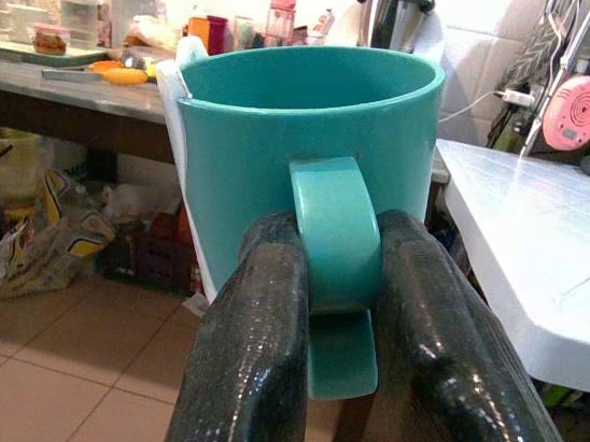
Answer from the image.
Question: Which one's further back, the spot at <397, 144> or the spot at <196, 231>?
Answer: the spot at <196, 231>

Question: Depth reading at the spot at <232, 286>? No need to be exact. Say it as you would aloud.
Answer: seven centimetres

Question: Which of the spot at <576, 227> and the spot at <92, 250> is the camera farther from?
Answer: the spot at <92, 250>

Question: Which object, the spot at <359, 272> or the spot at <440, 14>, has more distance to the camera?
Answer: the spot at <440, 14>

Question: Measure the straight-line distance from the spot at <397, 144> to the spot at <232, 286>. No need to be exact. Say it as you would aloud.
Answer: five centimetres

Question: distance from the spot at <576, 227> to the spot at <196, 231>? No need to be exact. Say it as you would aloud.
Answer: fifty-four centimetres

